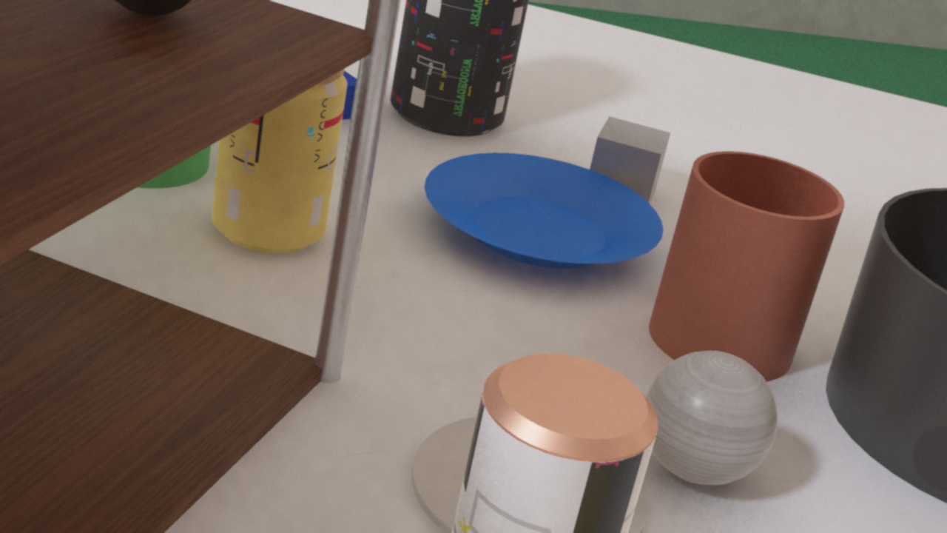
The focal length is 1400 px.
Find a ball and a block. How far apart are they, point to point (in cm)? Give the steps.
Ball: pixel (712, 417), depth ≈ 58.9 cm
Block: pixel (630, 155), depth ≈ 86.0 cm
Difference across the image ≈ 13.2 cm
Depth difference = 86.0 - 58.9 = 27.1 cm
Distance = √(difference across the image² + depth difference²) = √(13.2² + 27.1²) = 30.1 cm
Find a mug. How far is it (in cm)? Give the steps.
Location: (745, 260)
Edge pixels: (671, 244), (817, 284)
Size in pixels = √((817 - 671)² + (284 - 244)²) = 151 px
Physical size ≈ 7.5 cm
Distance from the camera = focal length · physical size / size in pixels = 1400 · 7.5 / 151 = 69.5 cm
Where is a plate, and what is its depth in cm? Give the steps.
Location: (543, 209)
Edge pixels: (424, 182), (659, 241)
Size in pixels = √((659 - 424)² + (241 - 182)²) = 242 px
Physical size ≈ 13.9 cm
Distance from the camera = focal length · physical size / size in pixels = 1400 · 13.9 / 242 = 80.4 cm
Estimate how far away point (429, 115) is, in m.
0.916
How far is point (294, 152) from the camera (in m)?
0.709
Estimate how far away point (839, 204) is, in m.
0.692
